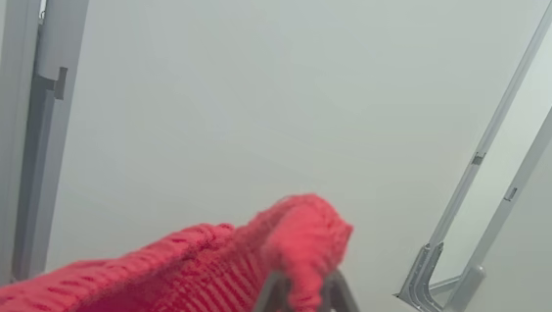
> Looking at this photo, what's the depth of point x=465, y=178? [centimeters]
Approximately 121.8 cm
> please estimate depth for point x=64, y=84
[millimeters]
Approximately 553 mm
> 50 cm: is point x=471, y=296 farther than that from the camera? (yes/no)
Yes
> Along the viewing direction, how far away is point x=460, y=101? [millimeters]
Approximately 1056 mm
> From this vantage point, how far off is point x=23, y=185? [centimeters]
Approximately 56.8 cm
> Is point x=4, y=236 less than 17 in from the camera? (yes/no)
No
